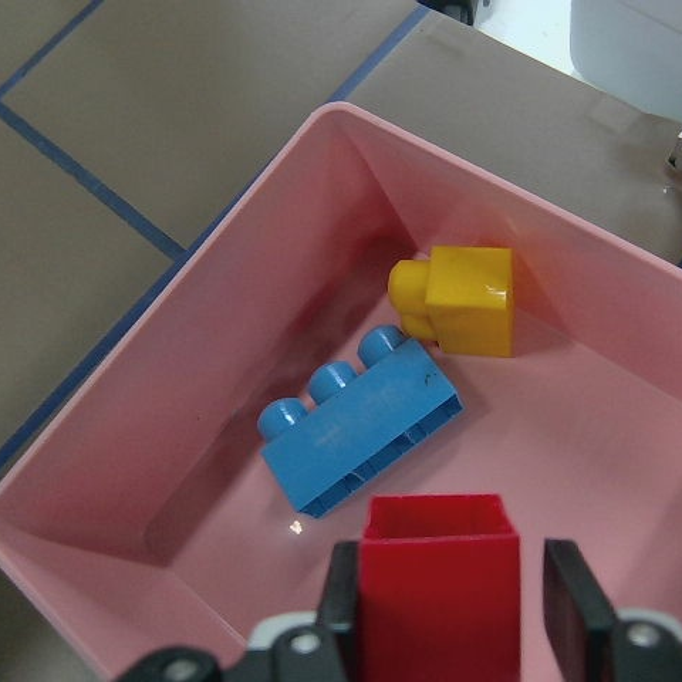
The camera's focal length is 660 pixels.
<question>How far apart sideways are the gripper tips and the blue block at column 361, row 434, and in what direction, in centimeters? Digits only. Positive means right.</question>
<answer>-3.3</answer>
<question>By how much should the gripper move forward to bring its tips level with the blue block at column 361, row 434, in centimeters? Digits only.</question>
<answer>15.6</answer>
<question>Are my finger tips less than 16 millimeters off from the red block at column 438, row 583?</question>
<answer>No.</answer>
